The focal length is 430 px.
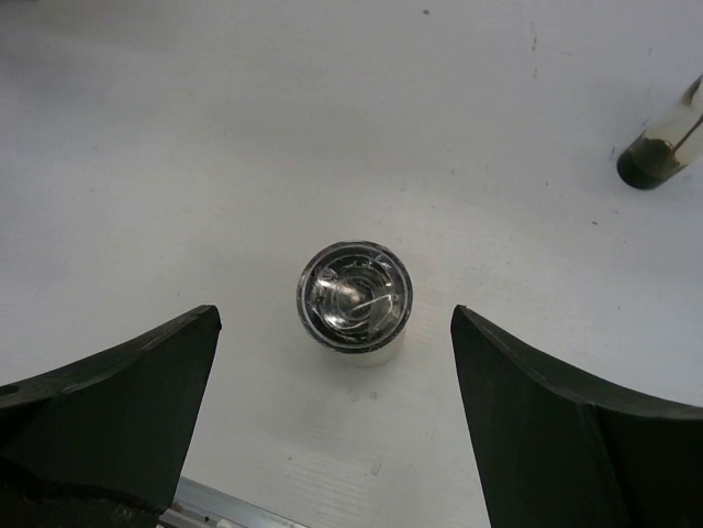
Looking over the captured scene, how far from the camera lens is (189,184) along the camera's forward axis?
404 mm

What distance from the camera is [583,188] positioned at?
14.64 inches

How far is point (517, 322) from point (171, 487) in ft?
0.971

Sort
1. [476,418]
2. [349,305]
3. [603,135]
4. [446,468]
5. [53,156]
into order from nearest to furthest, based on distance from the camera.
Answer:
[476,418], [349,305], [446,468], [603,135], [53,156]

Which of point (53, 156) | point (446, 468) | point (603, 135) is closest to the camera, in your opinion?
point (446, 468)

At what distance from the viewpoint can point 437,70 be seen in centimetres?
41.4

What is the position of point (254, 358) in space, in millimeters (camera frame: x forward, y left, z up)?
(357, 81, -72)

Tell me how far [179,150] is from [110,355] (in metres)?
0.363

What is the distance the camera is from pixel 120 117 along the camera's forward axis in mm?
431

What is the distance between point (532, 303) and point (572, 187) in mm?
111

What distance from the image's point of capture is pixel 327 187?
0.392m

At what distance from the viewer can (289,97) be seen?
420mm

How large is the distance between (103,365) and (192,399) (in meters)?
0.042

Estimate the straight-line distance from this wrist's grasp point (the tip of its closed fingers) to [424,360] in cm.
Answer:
21.4

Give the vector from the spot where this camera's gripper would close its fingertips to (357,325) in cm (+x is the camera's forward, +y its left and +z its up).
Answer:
(8.0, -0.9, -1.2)

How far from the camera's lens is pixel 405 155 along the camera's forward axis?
39.4 cm

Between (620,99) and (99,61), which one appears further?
(99,61)

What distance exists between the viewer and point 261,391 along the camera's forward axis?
0.350 meters

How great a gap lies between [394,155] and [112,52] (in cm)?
32.6

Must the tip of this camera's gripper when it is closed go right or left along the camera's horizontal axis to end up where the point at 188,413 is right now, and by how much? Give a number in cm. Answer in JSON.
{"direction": "left", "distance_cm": 4.1}

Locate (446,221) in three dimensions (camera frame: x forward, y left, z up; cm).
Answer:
(37.4, -8.2, 4.3)

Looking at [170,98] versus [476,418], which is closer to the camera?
[476,418]

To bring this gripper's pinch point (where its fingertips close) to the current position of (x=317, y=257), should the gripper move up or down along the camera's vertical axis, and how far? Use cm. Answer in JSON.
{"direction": "up", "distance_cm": 2.4}

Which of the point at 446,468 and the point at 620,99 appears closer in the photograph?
the point at 446,468

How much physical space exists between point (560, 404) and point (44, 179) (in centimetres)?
49.6

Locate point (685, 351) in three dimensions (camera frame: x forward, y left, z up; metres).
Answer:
(0.331, -0.260, -0.063)

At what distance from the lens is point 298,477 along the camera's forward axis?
331 mm
